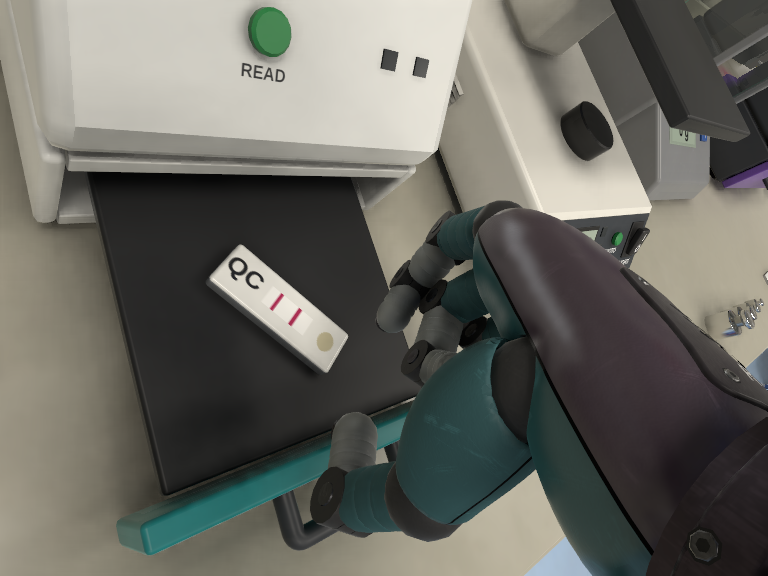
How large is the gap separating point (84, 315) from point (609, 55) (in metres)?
0.654

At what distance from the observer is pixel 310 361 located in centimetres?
22.5

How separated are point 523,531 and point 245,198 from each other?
269 millimetres

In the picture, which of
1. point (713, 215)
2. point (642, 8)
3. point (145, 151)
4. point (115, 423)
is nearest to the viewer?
point (145, 151)

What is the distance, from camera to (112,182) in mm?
205

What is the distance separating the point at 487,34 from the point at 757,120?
0.695m

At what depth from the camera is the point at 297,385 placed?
225mm

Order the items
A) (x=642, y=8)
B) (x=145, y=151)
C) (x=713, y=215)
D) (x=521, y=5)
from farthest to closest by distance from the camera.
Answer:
(x=713, y=215) → (x=521, y=5) → (x=642, y=8) → (x=145, y=151)

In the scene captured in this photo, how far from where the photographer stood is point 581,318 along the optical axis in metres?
0.091

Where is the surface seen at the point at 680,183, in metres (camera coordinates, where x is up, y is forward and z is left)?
(0.140, 0.641, -0.396)

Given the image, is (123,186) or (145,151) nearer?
(145,151)

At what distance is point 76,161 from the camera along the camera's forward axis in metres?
0.167

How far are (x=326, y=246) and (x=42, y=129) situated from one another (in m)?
0.136

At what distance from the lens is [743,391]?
0.255 feet

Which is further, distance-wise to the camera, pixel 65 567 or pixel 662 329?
pixel 65 567

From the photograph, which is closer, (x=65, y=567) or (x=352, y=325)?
(x=65, y=567)

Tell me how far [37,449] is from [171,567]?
0.229ft

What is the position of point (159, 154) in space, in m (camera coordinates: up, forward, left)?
(0.051, 0.183, 0.085)

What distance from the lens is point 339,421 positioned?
163mm

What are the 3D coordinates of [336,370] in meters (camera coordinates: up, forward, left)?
(-0.041, 0.240, 0.024)

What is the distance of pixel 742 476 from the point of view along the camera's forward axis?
0.189ft

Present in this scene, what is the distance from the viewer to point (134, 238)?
20.3 cm

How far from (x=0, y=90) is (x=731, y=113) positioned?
0.445 m
